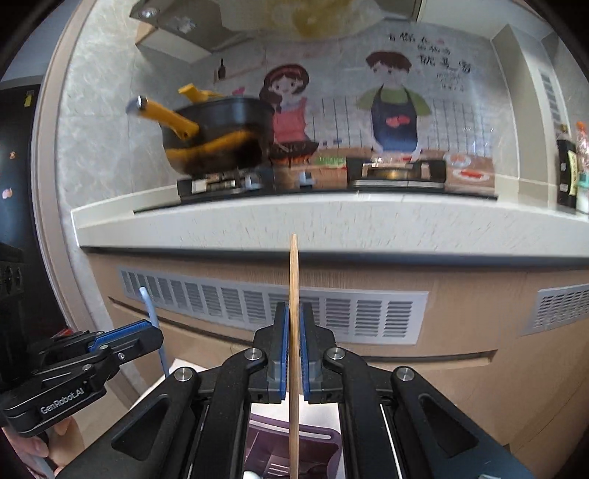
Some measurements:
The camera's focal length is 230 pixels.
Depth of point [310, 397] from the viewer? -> It's roughly 6.8 cm from the lens.
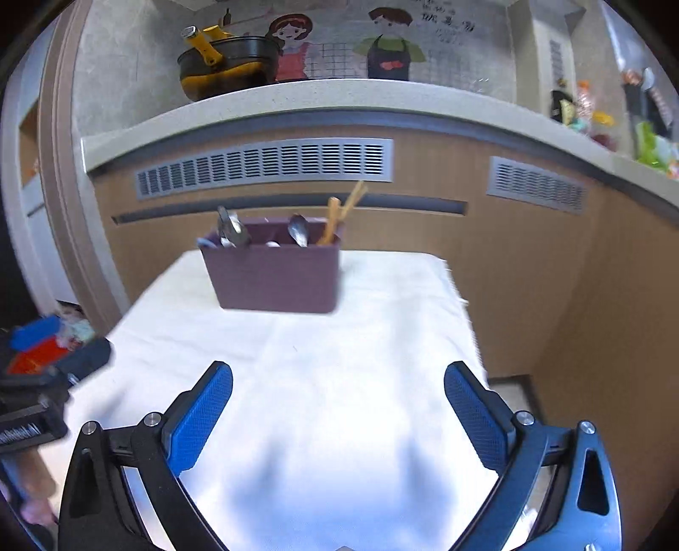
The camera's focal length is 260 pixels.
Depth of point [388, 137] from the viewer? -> It's roughly 39.2 cm from the lens.
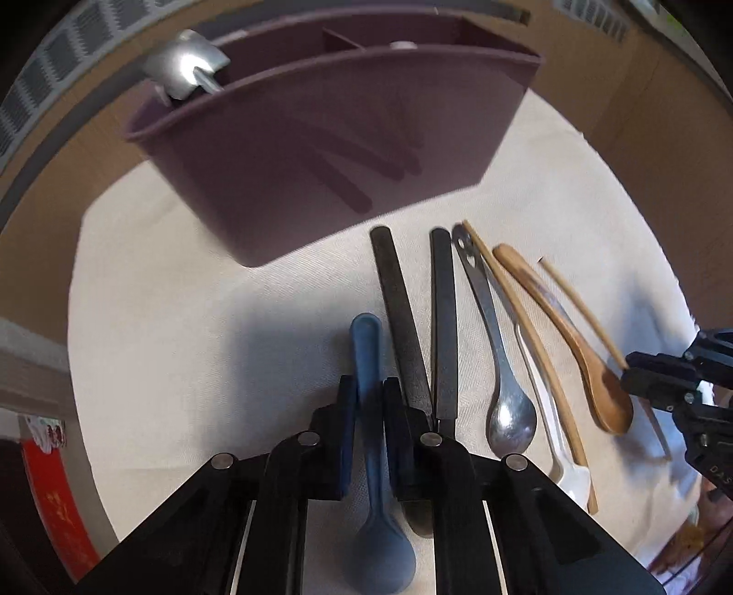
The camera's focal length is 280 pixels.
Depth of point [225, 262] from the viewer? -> It's roughly 15.1 cm from the lens.
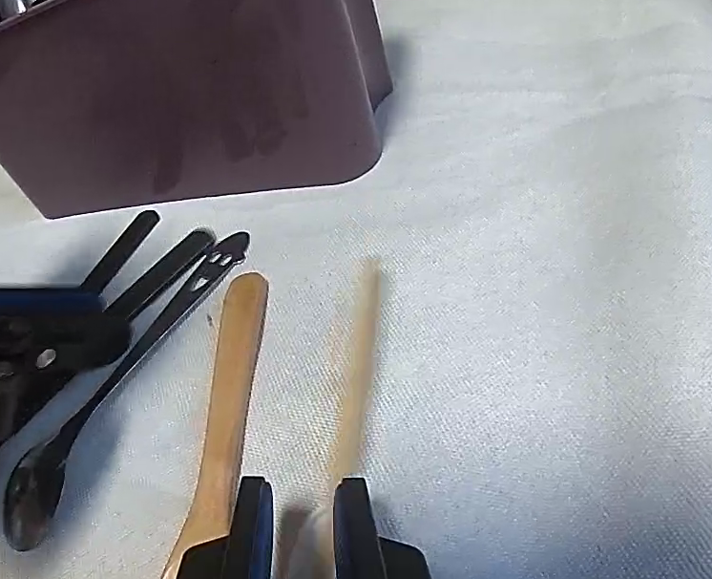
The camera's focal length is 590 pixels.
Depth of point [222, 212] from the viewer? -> It's roughly 22.7 cm from the lens.
